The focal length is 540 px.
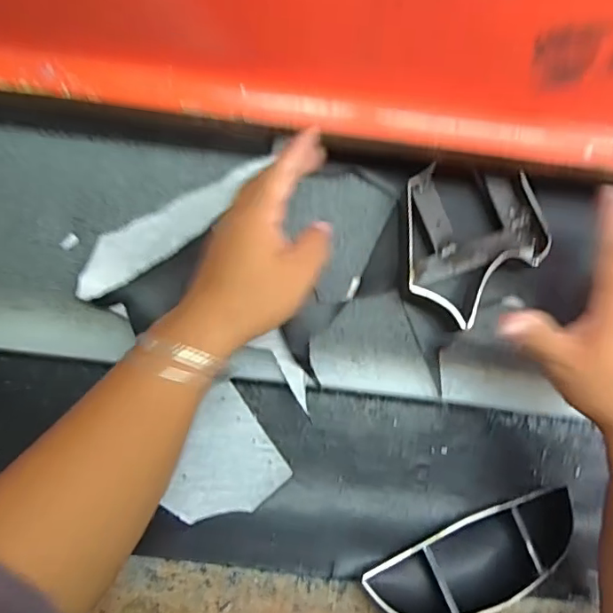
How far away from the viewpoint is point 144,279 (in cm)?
41.5

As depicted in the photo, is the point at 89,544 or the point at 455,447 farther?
the point at 455,447

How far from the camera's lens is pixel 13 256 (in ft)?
1.36

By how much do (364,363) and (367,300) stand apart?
51 millimetres

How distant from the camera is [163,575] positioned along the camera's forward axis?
15.73 inches

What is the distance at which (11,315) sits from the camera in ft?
1.36

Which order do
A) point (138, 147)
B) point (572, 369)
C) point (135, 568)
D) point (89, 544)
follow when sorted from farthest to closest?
point (138, 147), point (135, 568), point (572, 369), point (89, 544)

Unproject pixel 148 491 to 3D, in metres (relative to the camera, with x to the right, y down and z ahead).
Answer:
(-0.093, 0.109, 0.318)

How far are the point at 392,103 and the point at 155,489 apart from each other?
11.59 inches

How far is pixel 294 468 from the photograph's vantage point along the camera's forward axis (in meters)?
0.44

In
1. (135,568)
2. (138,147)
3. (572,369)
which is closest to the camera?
(572,369)

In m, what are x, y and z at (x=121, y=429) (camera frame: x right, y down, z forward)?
(-0.105, 0.070, 0.307)

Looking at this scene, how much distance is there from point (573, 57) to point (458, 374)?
0.762 ft

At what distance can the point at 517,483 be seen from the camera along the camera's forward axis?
453mm

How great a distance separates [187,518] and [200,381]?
0.482 ft

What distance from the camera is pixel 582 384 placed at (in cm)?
34.6

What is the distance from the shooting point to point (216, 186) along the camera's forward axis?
1.439 ft

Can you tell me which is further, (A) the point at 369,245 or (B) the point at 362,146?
(A) the point at 369,245

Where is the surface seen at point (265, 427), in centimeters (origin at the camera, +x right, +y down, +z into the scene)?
(-3.3, 9.9, 44.2)

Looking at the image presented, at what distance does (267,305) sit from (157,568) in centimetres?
22.1

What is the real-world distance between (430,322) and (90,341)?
268 millimetres

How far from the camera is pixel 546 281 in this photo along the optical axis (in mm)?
472

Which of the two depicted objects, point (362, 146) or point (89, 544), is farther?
point (362, 146)
